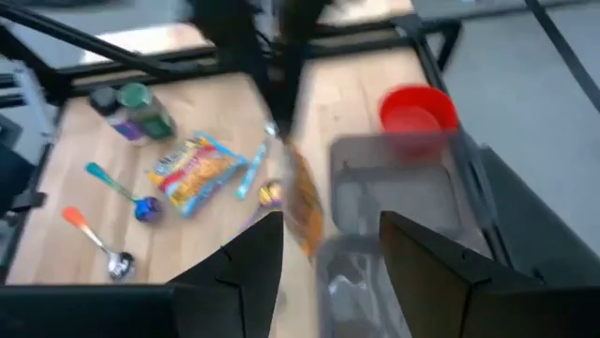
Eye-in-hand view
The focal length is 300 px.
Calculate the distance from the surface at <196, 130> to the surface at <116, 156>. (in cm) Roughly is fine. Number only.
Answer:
15
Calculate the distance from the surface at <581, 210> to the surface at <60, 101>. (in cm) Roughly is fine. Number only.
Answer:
179
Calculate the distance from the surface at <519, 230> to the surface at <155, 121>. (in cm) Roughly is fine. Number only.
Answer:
87
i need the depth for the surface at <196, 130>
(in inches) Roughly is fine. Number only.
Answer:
22
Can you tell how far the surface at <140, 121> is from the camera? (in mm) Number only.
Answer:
496
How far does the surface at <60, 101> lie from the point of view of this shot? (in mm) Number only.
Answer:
624
